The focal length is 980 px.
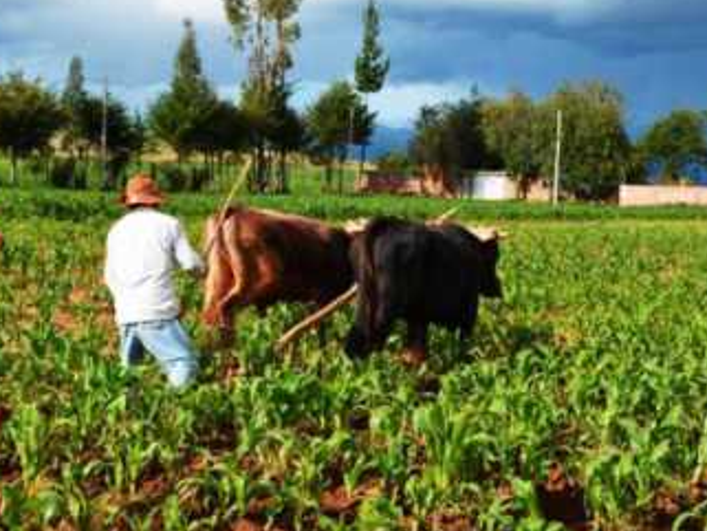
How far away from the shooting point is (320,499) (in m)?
5.63

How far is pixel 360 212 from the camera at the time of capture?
118 feet

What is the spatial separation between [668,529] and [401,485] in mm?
1559

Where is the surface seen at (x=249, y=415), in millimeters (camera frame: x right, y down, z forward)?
(-665, 964, 6337)

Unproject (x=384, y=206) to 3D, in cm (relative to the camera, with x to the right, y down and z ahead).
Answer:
(129, -247, 4064)

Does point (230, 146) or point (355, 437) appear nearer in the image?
point (355, 437)

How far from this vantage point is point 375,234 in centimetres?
884

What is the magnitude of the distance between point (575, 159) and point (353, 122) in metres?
19.5

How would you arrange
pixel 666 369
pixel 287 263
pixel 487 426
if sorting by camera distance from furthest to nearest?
pixel 287 263 > pixel 666 369 > pixel 487 426

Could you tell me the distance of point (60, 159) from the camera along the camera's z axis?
163 feet

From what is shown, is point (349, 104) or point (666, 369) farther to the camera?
point (349, 104)

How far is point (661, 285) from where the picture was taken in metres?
17.3

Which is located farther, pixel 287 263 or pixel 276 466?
pixel 287 263

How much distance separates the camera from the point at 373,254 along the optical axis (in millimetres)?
8803

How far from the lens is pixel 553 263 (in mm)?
19954

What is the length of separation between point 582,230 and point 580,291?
62.9ft

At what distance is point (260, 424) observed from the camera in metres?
5.73

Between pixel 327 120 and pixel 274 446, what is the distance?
193 feet

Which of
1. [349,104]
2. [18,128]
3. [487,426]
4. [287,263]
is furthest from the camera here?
[349,104]

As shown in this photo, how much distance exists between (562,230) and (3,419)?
2846 cm

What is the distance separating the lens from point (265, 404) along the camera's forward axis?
20.2 ft

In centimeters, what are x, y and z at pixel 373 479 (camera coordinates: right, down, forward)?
(13, 136, 623)

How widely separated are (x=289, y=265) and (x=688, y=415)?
416cm
